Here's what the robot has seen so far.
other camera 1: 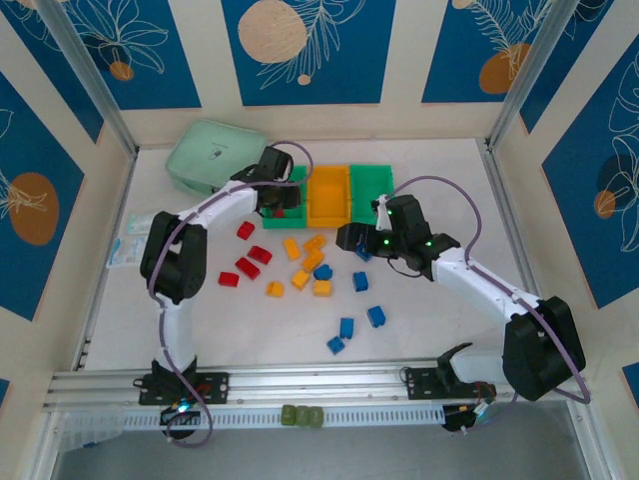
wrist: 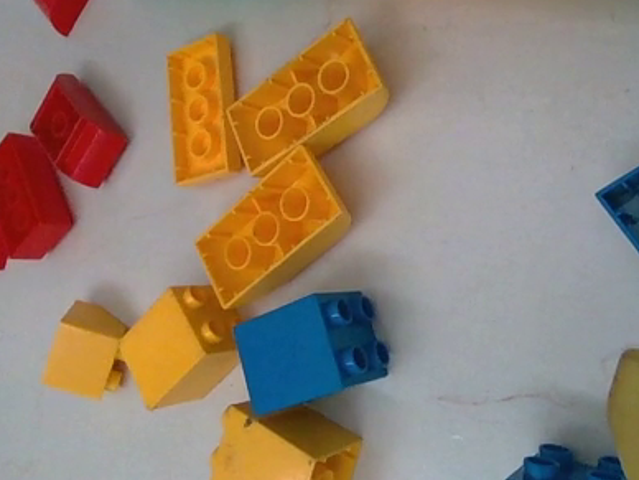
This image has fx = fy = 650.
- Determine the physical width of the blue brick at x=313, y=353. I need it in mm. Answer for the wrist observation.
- In reality, the blue brick at x=313, y=353 is 32 millimeters wide.
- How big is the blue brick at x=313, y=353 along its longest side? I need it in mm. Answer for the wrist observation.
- The longest measurement of the blue brick at x=313, y=353 is around 48 millimeters.
